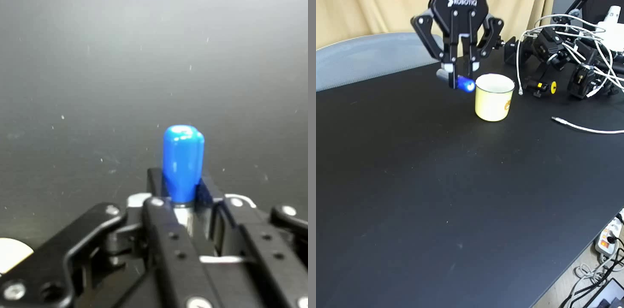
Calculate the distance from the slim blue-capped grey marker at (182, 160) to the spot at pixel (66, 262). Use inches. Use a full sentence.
A straight line from the slim blue-capped grey marker at (182, 160) to the spot at pixel (66, 262) would be 3.1 inches long.

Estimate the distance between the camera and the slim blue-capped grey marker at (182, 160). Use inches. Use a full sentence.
The slim blue-capped grey marker at (182, 160) appears at a camera distance of 6.0 inches.

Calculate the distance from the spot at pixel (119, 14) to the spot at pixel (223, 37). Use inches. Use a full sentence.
The actual distance between the spot at pixel (119, 14) and the spot at pixel (223, 37) is close to 4.5 inches.

